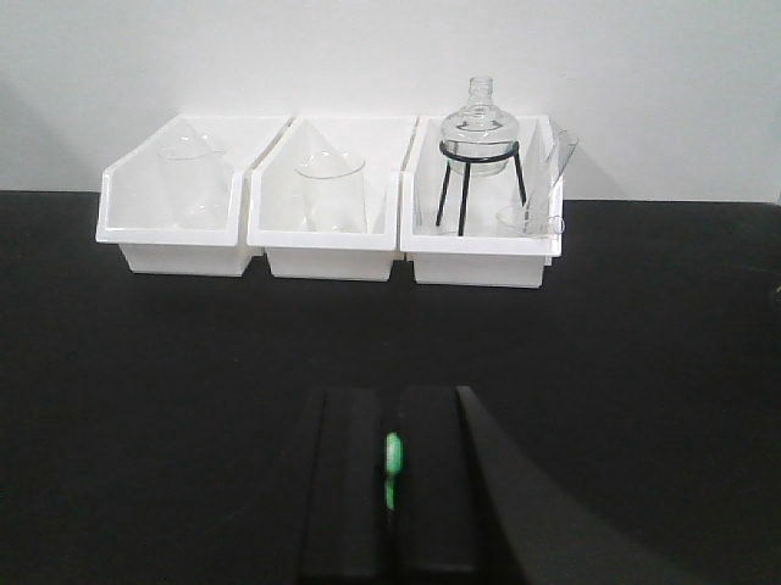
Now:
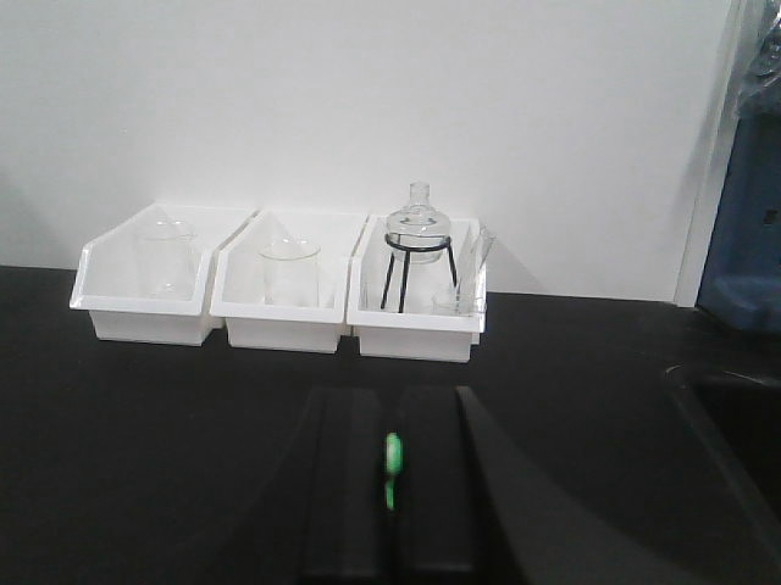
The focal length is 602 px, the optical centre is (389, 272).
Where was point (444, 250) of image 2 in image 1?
[511, 159]
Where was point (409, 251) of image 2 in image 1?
[469, 162]
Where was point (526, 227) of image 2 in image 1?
[605, 122]
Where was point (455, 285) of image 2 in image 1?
[524, 200]
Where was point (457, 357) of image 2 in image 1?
[526, 282]
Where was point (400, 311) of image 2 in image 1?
[460, 232]
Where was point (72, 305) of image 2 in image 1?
[99, 239]
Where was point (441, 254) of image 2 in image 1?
[506, 163]
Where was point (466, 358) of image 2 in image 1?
[538, 283]
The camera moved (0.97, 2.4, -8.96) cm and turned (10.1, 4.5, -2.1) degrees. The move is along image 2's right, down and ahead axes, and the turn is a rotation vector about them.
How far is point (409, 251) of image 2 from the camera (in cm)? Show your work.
Match in image 1: (469, 162)
Lens distortion: small
With the camera's turn undone = (469, 162) rotated by (-10.1, -4.5, 2.1) degrees = (422, 272)
Shift in y = 272 - 251 = 21 px
Pixels from centre = 272 - 272 = 0 px
Depth = (focal length × move down - pixels from centre × move ahead) / shift = (602 × 2.4 - 0 × (-8.96)) / 21 = (1444.8 - 0) / 21 = 1444.8 / 21 = 68.8 cm
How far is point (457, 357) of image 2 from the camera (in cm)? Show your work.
Match in image 1: (526, 282)
Lens distortion: small
With the camera's turn undone = (526, 282) rotated by (-10.1, -4.5, 2.1) degrees = (477, 393)
Shift in y = 393 - 357 = 36 px
Pixels from centre = 393 - 272 = 121 px
Depth = (focal length × move down - pixels from centre × move ahead) / shift = (602 × 2.4 - 121 × (-8.96)) / 36 = (1444.8 - (-1084.16)) / 36 = 2528.96 / 36 = 70.2 cm
